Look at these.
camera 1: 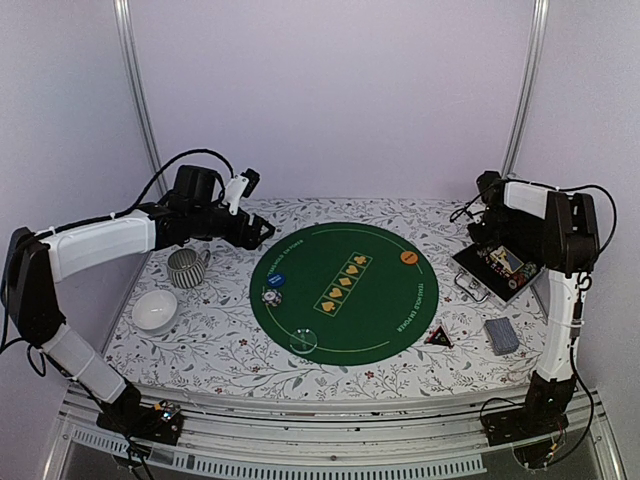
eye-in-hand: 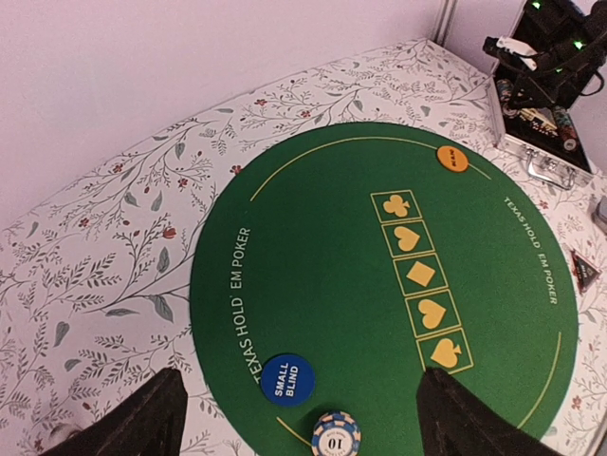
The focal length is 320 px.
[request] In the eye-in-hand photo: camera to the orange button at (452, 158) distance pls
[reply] approx. 426 mm
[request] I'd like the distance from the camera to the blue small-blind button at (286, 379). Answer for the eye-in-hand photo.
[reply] approx. 267 mm
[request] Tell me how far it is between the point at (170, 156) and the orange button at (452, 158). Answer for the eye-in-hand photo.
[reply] approx. 398 mm
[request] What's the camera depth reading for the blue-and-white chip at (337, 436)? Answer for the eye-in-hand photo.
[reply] approx. 226 mm
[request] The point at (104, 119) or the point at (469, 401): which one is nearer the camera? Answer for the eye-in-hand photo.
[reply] the point at (469, 401)
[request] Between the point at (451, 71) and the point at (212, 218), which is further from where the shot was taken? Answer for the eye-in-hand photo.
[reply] the point at (451, 71)
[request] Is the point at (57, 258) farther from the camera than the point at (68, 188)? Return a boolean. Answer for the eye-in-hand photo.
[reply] false
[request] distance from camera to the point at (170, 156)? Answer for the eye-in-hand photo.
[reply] approx. 411 mm
